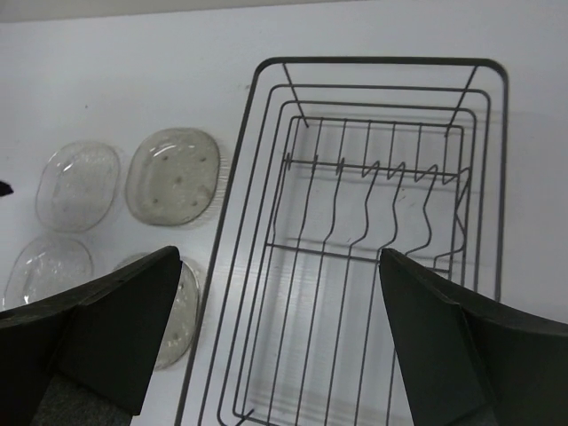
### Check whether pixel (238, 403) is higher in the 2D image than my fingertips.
no

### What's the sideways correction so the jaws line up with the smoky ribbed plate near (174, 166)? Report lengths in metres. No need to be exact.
left: 0.17

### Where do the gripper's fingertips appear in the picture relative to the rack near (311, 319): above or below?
above

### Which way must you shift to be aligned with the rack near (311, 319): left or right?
right

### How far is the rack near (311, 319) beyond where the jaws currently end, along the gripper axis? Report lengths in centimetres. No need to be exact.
8

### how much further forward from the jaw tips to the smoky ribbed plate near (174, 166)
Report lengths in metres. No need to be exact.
0.29

